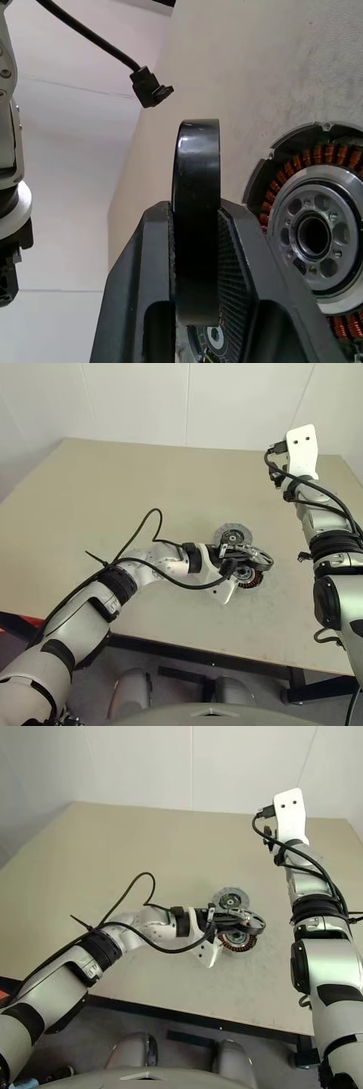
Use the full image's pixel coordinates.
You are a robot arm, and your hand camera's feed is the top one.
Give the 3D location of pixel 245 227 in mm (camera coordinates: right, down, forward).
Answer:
(16, 11, 74)

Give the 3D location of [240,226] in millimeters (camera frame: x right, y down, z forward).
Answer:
(15, 11, 75)

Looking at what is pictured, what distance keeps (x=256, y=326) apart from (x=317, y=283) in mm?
101

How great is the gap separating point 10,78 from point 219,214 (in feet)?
0.428

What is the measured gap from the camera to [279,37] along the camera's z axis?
244 mm

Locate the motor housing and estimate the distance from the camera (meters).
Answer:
(323, 227), 0.154 meters

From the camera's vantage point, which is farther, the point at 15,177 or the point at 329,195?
the point at 15,177

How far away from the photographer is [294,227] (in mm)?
165

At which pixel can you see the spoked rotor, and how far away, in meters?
[196, 212], 0.087 meters

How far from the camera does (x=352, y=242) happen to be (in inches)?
5.40

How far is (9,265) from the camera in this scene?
231 millimetres

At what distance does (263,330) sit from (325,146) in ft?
0.420

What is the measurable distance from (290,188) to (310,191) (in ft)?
0.048

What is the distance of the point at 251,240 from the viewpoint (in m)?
0.071

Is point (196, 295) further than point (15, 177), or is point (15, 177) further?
point (15, 177)

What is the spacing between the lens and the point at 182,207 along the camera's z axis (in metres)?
0.087

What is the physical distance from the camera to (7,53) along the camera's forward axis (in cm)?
13.5

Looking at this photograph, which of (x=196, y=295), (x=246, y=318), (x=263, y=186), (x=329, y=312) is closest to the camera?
(x=246, y=318)

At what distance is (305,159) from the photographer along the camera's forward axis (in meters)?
0.172
